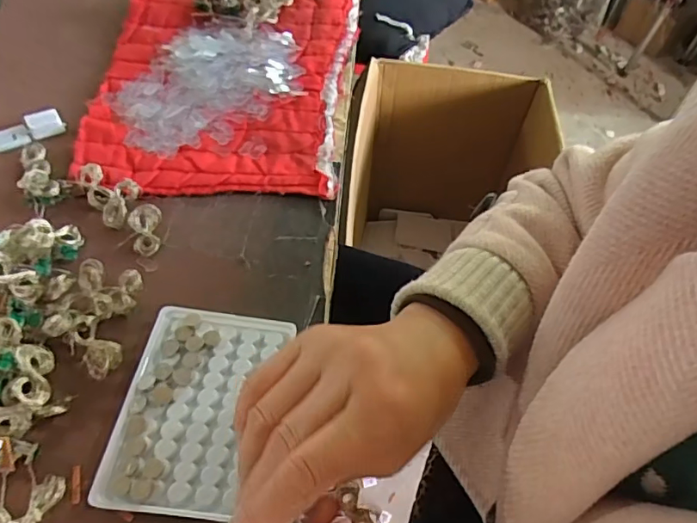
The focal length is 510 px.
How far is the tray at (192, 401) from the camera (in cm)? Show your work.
Opposite edges: (228, 314), (156, 514)
Actual size ≈ 13.6 cm
Size in the image = √((228 − 156)² + (514 − 314)²) = 213 px
Depth = focal length × actual size / size in the image = 510 × 13.6 / 213 = 32.6 cm
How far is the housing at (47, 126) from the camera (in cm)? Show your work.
Opposite edges: (28, 132), (63, 120)
Actual size ≈ 3.2 cm
Size in the image = √((63 − 28)² + (132 − 120)²) = 37 px
Depth = focal length × actual size / size in the image = 510 × 3.2 / 37 = 44.1 cm
